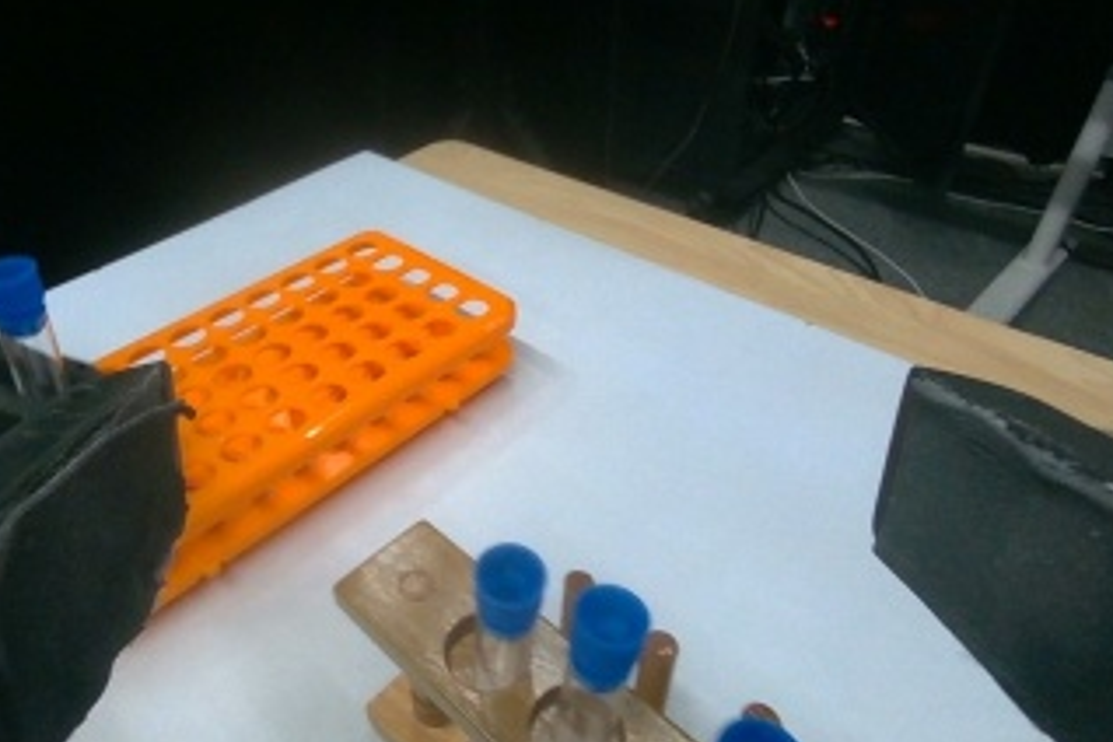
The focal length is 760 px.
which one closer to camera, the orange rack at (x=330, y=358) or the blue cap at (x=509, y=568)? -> The blue cap is the nearer one.
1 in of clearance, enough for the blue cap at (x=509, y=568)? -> Yep.
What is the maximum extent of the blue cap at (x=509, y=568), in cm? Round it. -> About 2 cm, I think.
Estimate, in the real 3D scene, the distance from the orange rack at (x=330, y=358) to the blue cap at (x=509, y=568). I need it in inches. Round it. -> Somewhere around 8 in.
